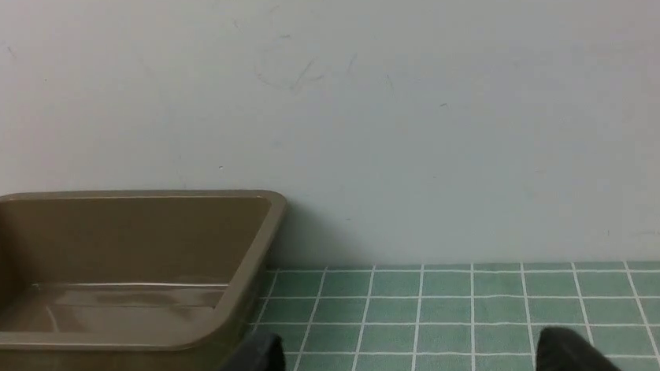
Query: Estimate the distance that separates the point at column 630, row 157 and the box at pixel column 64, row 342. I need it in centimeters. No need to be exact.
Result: 48cm
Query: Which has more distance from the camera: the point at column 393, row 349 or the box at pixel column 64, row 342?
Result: The point at column 393, row 349
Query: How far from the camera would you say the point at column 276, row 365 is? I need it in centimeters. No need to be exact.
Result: 11cm
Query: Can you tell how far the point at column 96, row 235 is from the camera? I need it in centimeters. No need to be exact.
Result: 71cm
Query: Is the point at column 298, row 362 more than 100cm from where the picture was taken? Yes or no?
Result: No
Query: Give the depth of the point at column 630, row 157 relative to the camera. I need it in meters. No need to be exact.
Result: 0.62m
